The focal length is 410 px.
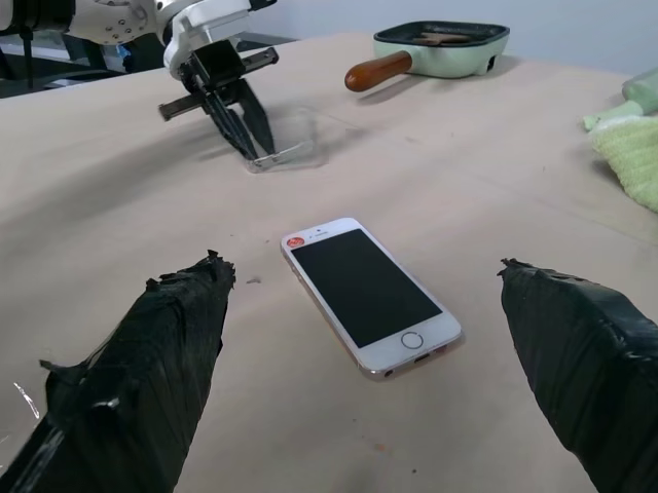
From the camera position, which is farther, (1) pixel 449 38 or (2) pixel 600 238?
(1) pixel 449 38

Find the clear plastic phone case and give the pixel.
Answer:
(291,146)

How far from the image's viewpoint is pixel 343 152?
0.355 m

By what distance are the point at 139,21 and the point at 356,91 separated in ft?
0.733

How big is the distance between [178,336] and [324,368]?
125 mm

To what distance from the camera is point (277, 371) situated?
18.4 centimetres

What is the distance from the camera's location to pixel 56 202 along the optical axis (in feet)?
1.033

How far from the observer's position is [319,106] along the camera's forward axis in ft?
1.505

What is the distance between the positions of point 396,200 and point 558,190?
0.389 feet

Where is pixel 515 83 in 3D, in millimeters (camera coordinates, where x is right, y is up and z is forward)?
(230, 198, 485)

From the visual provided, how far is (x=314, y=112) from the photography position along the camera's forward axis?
44.3 centimetres

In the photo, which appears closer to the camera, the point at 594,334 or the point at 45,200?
the point at 594,334

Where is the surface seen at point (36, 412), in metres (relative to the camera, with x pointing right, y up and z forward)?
(-0.124, -0.071, 0.172)

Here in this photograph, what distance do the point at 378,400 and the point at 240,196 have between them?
19.0 centimetres

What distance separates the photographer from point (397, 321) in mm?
197

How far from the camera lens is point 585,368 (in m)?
0.067

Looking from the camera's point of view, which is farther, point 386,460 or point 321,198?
point 321,198

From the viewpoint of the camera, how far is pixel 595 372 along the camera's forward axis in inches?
2.54
